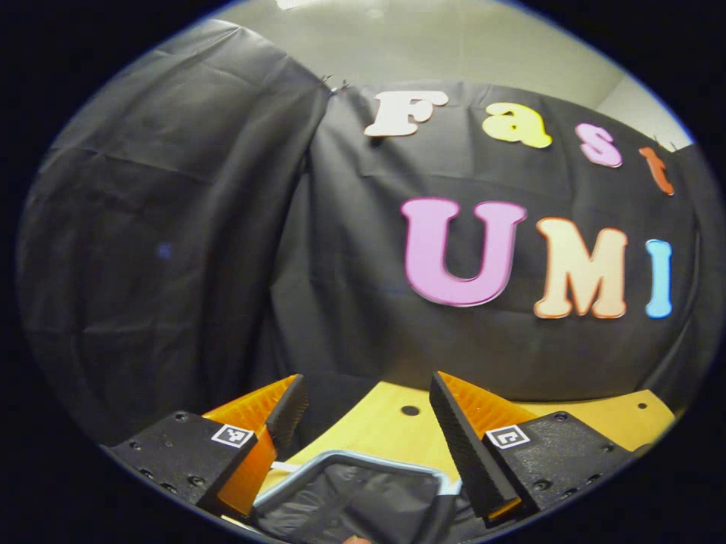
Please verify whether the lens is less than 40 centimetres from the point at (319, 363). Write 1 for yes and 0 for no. 0
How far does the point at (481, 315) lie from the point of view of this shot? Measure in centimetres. approximately 55.1 centimetres
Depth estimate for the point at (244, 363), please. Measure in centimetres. approximately 62.1 centimetres
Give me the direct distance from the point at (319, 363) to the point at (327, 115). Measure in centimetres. approximately 102.1 centimetres
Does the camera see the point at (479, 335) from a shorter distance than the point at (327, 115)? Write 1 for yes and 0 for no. 1
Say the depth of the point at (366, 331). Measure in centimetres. approximately 68.6 centimetres
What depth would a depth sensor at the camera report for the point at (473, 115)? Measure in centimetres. approximately 55.4 centimetres
